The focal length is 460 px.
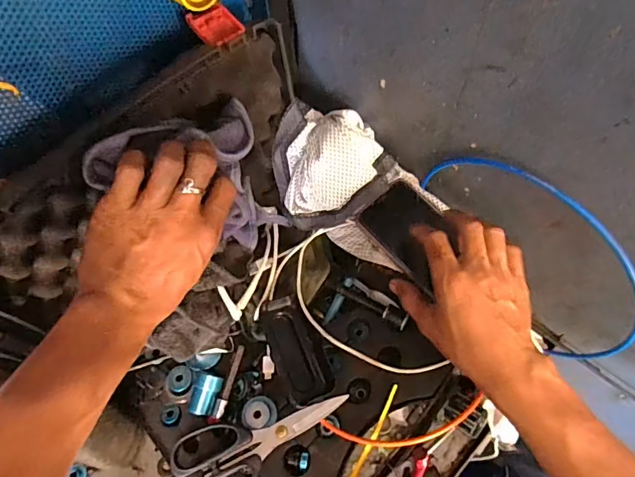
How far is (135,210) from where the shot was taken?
0.330 m

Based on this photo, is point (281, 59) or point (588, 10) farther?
point (281, 59)

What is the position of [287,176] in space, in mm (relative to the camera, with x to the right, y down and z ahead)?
(-33, -69, 512)

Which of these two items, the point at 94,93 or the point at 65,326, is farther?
the point at 94,93

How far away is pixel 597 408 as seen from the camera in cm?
57.3

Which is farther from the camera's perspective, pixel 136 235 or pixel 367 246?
pixel 367 246

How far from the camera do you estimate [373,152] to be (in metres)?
0.487

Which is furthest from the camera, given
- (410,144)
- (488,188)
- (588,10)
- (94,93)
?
(410,144)

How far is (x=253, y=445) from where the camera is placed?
0.453 meters

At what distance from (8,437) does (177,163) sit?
0.188m

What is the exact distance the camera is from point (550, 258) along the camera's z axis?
1.476ft

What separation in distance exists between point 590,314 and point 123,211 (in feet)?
1.483

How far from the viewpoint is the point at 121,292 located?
32.2 centimetres

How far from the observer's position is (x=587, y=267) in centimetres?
41.4

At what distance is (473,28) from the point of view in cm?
32.5

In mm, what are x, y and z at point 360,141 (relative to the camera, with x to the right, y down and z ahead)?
(45, -103, 484)

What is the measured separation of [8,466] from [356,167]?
36.5 cm

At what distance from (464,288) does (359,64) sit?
23.8 centimetres

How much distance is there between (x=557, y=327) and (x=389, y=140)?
0.288 m

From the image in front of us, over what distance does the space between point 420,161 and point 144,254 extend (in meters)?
0.300

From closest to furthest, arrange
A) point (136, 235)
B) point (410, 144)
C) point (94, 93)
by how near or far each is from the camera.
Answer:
1. point (136, 235)
2. point (94, 93)
3. point (410, 144)

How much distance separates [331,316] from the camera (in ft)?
1.736

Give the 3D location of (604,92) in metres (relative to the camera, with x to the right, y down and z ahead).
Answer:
(0.184, -0.093, 0.290)
